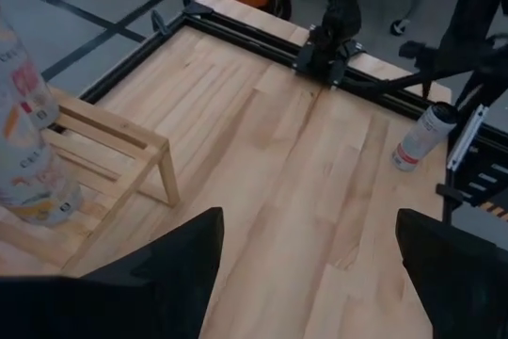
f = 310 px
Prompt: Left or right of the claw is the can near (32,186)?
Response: Hmm, left.

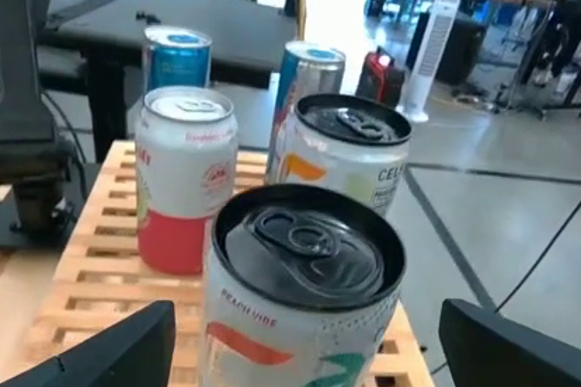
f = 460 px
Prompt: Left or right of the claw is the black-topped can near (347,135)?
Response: Hmm, right.

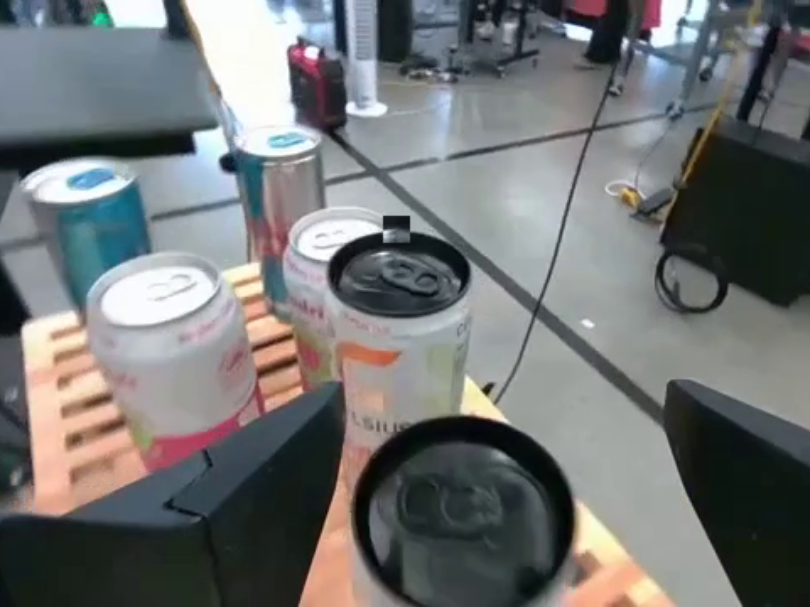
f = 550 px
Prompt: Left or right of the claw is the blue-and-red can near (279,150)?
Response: Hmm, left.

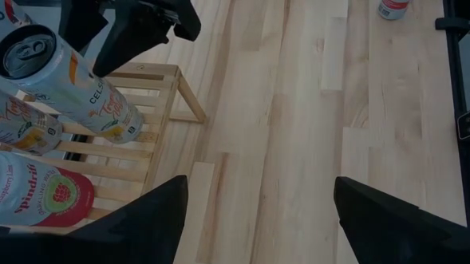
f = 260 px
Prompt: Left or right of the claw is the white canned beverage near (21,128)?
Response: Hmm, left.

